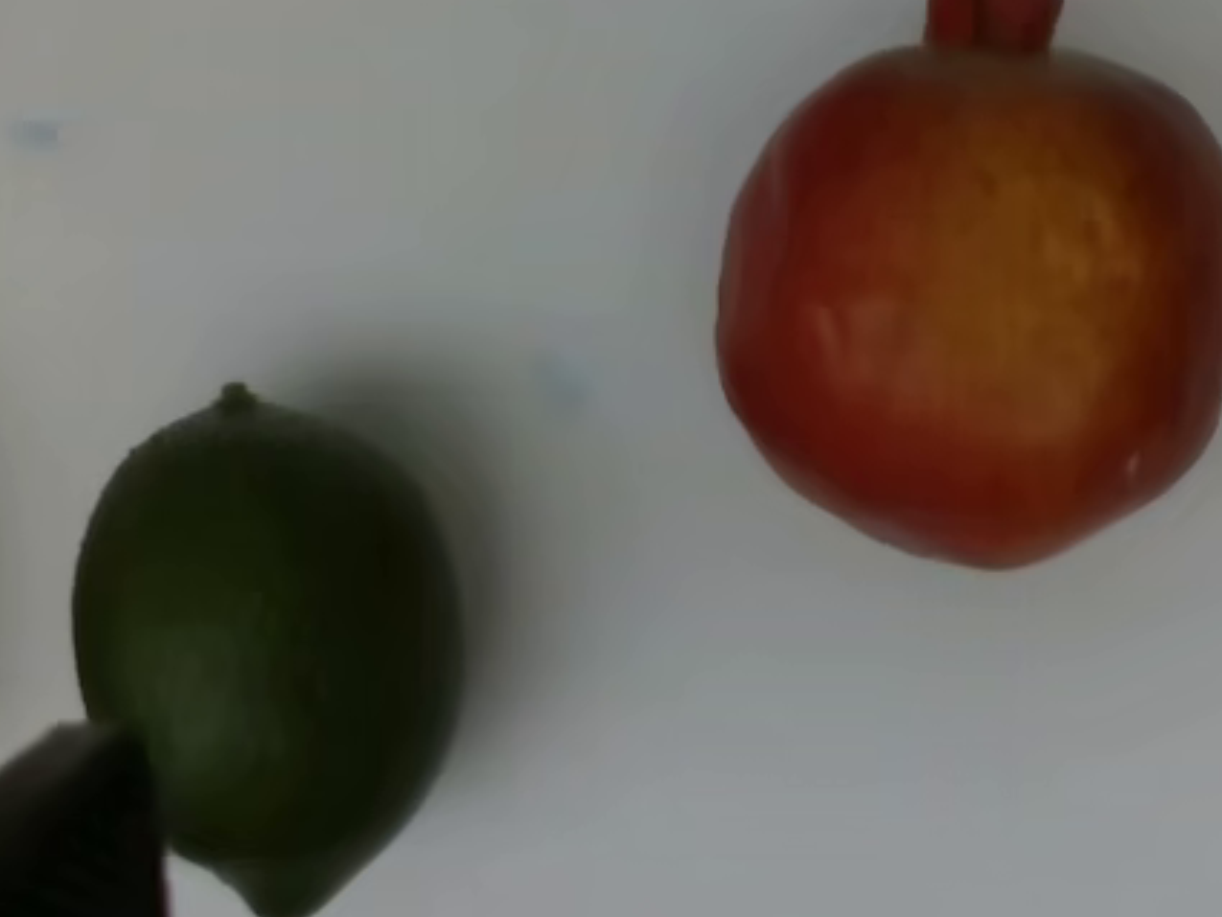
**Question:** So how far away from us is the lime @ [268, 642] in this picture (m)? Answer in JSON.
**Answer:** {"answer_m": 0.257}

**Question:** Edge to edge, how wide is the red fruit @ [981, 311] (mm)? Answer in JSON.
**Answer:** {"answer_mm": 80}

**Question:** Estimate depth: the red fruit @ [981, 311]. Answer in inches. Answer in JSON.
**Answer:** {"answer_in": 9.1}

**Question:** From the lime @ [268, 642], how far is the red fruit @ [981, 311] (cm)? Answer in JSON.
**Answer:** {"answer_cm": 11.5}

